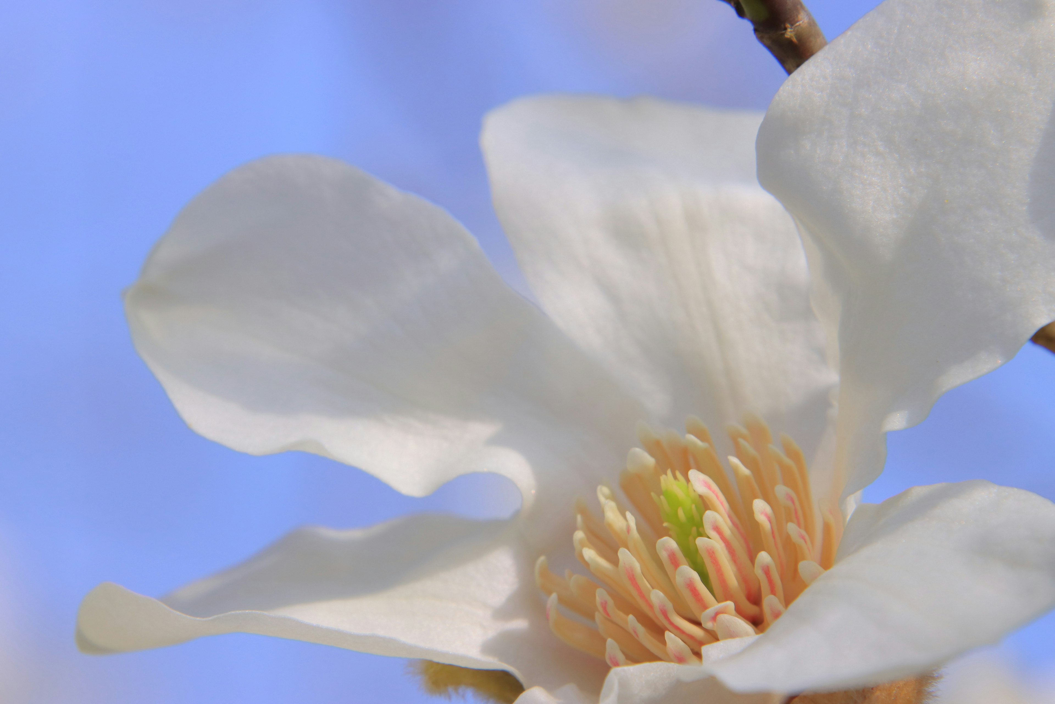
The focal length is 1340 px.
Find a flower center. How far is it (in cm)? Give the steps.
Location: (691, 547)
Edges: (552, 629), (807, 479)
Size in the image = √((807 − 552)² + (629 − 479)²) = 296 px
True size ≈ 2.5 cm
Distance from the camera = focal length × true size ÷ size in the image = 1340 × 2.5 ÷ 296 = 11.3 cm
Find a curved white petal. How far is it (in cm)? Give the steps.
Location: (364, 599)
Edges: (85, 599), (605, 666)
Size in the image = √((605 − 85)² + (666 − 599)²) = 524 px
True size ≈ 4.5 cm
Distance from the camera = focal length × true size ÷ size in the image = 1340 × 4.5 ÷ 524 = 11.5 cm
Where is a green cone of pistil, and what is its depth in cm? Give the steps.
Location: (684, 519)
Edges: (669, 473), (708, 588)
Size in the image = √((708 − 669)² + (588 − 473)²) = 121 px
True size ≈ 1.0 cm
Distance from the camera = focal length × true size ÷ size in the image = 1340 × 1.0 ÷ 121 = 11.1 cm
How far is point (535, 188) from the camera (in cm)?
12.5
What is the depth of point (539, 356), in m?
0.121
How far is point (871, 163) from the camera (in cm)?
9.9
